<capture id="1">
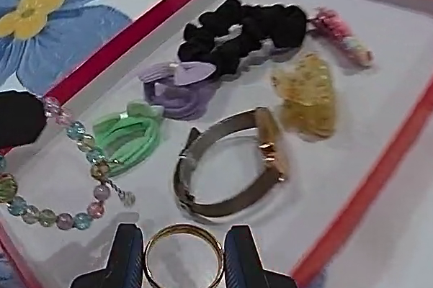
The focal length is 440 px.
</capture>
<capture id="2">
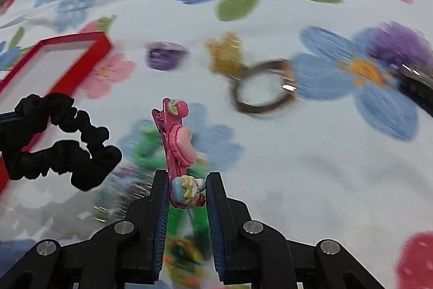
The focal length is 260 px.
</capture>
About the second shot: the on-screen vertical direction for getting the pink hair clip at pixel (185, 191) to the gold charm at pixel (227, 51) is up
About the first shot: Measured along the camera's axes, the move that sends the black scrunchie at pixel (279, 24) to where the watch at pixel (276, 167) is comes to 18 mm left, 84 mm down and 67 mm back.
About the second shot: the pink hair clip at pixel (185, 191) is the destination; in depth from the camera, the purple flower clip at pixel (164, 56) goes closer
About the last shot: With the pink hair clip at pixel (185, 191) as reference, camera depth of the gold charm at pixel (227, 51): farther.
